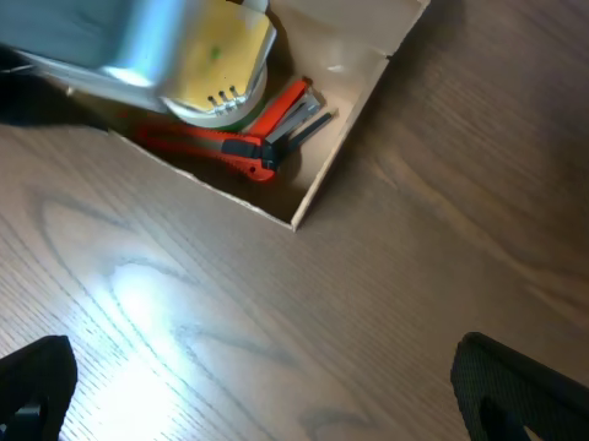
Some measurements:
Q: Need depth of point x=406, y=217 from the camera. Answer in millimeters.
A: 367 millimeters
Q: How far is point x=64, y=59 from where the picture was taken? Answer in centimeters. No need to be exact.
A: 12 centimeters
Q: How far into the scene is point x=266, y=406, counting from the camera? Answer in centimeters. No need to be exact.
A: 36 centimeters
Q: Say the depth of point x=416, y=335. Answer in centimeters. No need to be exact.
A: 36 centimeters
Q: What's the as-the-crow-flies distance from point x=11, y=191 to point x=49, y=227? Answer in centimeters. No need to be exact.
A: 5 centimeters
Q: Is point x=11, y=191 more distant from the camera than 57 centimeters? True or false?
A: false
